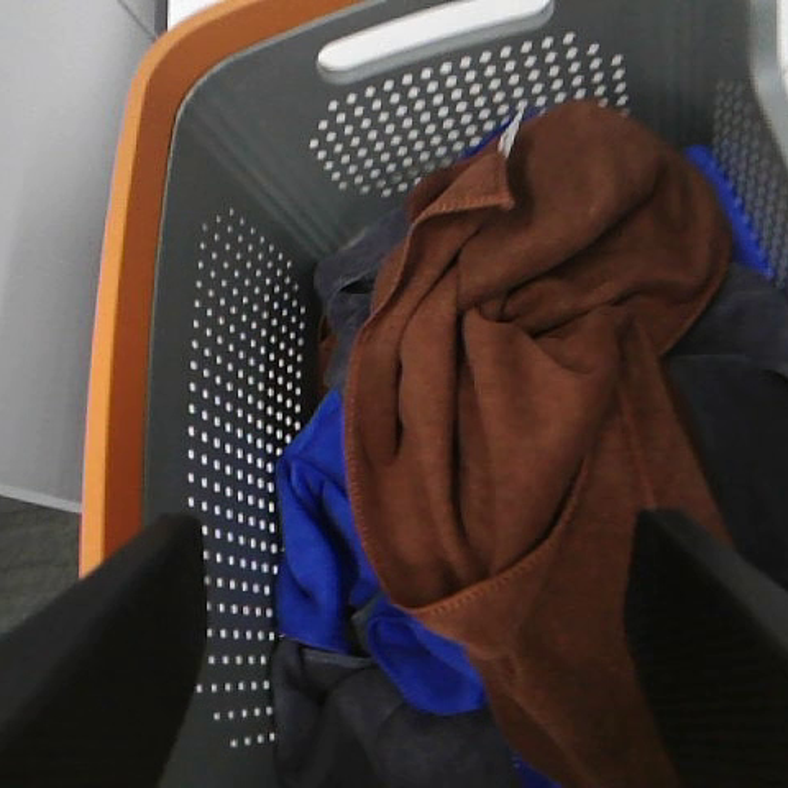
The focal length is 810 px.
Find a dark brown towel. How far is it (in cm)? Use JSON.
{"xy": [513, 434], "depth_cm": 28.9}
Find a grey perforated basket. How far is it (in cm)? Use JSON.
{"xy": [288, 156], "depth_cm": 43.9}
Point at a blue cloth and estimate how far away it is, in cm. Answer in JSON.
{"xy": [327, 581], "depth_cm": 37.4}
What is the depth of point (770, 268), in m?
0.346
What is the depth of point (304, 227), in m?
0.480
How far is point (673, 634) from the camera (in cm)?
10.4
